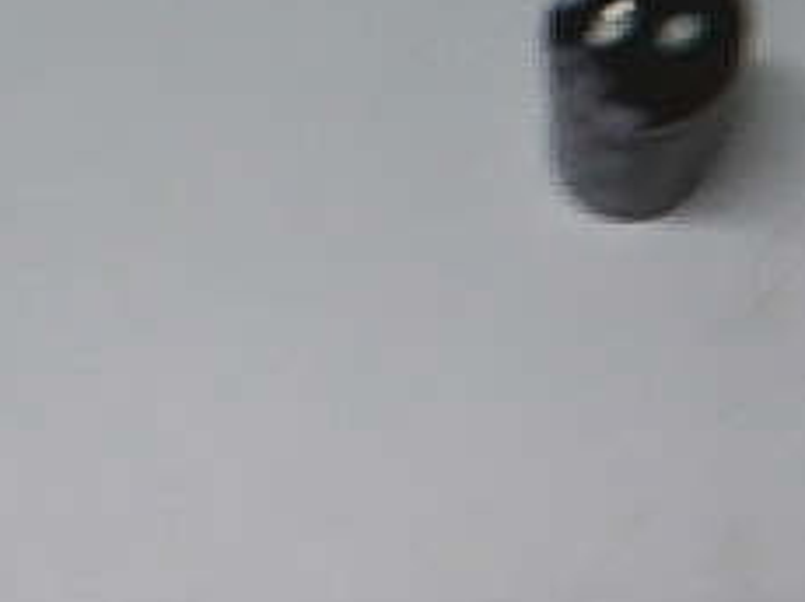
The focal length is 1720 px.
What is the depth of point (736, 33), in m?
0.255
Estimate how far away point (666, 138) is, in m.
0.257
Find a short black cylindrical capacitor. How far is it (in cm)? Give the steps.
Pixel: (645, 15)
Opposite edges: (551, 75), (740, 75)
Apparent size = 740 − 551 = 189 px
Physical size ≈ 2.8 cm
Distance from the camera = focal length × physical size ÷ apparent size = 1720 × 2.8 ÷ 189 = 25.5 cm
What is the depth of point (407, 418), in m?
0.294
